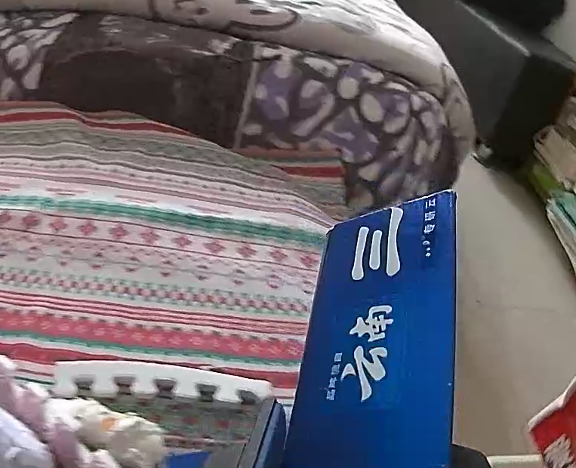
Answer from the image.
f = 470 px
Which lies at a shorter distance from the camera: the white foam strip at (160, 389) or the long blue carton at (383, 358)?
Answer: The long blue carton
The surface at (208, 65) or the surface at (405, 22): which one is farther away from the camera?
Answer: The surface at (405, 22)
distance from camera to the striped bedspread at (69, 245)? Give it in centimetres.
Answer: 36.8cm
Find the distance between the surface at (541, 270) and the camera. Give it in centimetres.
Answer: 98.0cm
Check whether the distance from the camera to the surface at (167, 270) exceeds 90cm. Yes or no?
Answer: No
